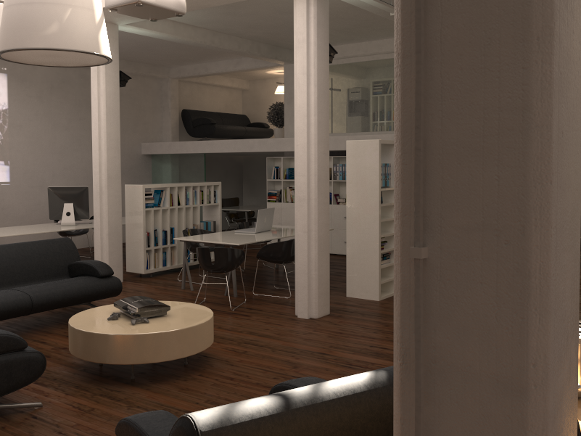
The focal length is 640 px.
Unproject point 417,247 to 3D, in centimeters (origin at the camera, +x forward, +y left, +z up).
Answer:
(168, -33, -7)

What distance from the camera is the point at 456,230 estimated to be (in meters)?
1.64

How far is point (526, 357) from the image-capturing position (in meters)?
1.56

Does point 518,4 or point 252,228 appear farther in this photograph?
point 252,228

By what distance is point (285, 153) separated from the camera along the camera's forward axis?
17.5 metres

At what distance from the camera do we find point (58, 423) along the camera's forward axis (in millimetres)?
5792

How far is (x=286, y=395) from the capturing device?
328 cm

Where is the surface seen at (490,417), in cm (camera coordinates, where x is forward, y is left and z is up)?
(163, -50, -50)

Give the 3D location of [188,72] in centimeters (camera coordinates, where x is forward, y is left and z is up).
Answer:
(1938, 311, 443)

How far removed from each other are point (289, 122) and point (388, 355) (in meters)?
10.5

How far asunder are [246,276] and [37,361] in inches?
290

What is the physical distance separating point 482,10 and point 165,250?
40.9 ft

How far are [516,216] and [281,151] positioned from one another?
49.3 feet

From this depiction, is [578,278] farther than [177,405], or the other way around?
[177,405]

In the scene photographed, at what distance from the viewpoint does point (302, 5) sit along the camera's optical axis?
365 inches

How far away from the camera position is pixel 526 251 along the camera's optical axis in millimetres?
1544

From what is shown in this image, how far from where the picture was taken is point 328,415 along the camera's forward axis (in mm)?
3326

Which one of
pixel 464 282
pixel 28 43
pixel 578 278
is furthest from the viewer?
pixel 28 43

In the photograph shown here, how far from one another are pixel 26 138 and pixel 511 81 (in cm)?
1662

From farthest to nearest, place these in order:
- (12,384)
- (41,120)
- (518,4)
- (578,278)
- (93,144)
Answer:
1. (41,120)
2. (93,144)
3. (12,384)
4. (578,278)
5. (518,4)

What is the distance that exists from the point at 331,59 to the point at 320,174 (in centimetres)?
182

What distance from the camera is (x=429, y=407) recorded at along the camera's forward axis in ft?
5.64

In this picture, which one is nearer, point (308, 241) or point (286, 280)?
point (308, 241)
